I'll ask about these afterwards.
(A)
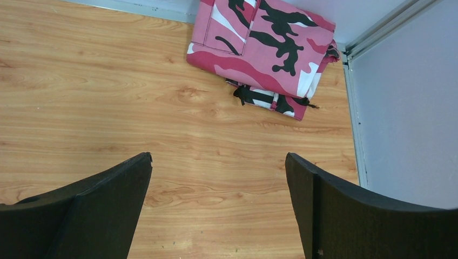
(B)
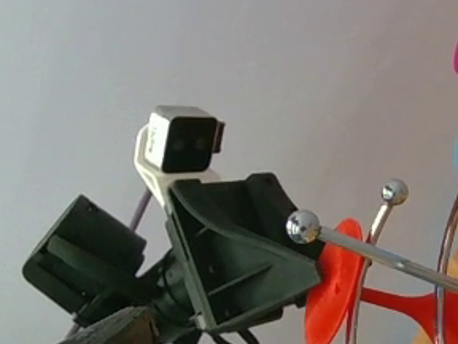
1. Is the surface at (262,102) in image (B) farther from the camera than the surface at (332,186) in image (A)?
yep
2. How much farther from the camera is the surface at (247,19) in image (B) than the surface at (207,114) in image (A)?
401 millimeters
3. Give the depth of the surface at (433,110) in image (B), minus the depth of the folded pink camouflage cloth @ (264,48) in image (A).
437 millimeters
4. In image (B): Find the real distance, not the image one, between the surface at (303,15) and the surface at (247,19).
~66 millimeters
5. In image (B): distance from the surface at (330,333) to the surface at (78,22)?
~584 millimeters
